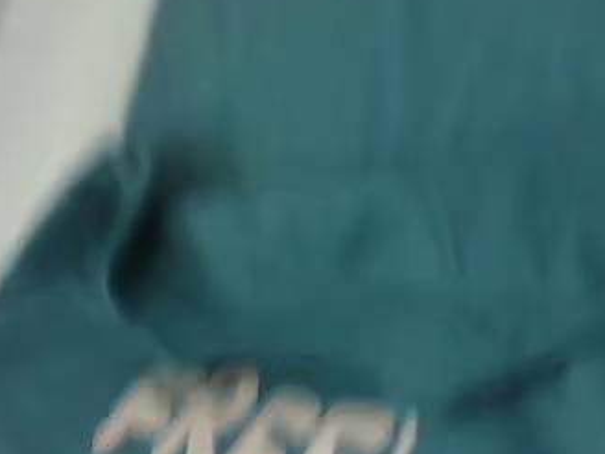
(1) Check whether the distance from the camera to the point at [554, 224] is below 800 mm.
Solution: yes
(2) Where along the depth axis is the point at [395, 196], counting from the camera? Tell me briefly.
Solution: 445 mm.
(3) Depth check: is the point at [493, 368] in front of the point at [410, 107] from the camera's point of view?
Solution: yes
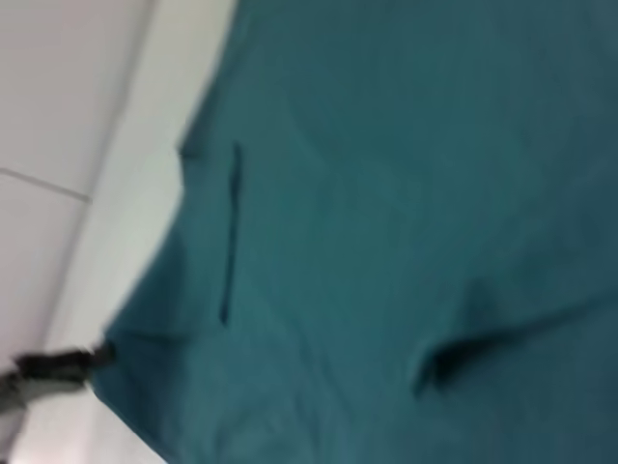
(4) Check whether the distance from the camera to the point at [503, 394] is below 600 mm.
Solution: yes
(5) Where along the depth axis is the point at [586, 375], counting from the camera? Tell me briefly.
Solution: 257 mm.
(6) Depth check: is the point at [45, 410] in front of the point at [391, 372] from the camera's point of view?
Solution: no
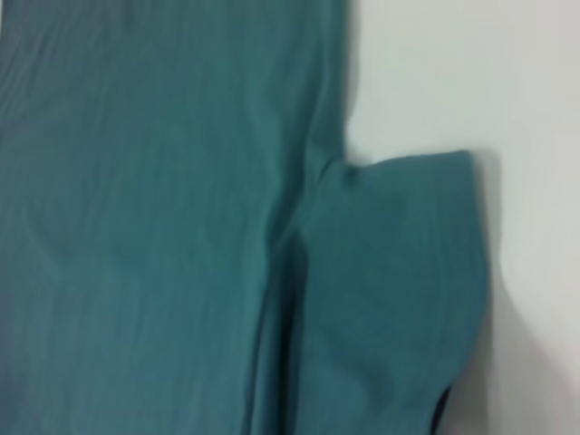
(7) Check whether the distance from the camera to the point at [101, 275] is below 200 mm.
Solution: no
(8) Where along the depth axis is the point at [369, 48], counting from the camera? Tell me briefly.
Solution: 319 mm.
(9) Depth check: is the point at [166, 239] in front of the point at [72, 159] from the camera's point of view?
Solution: yes
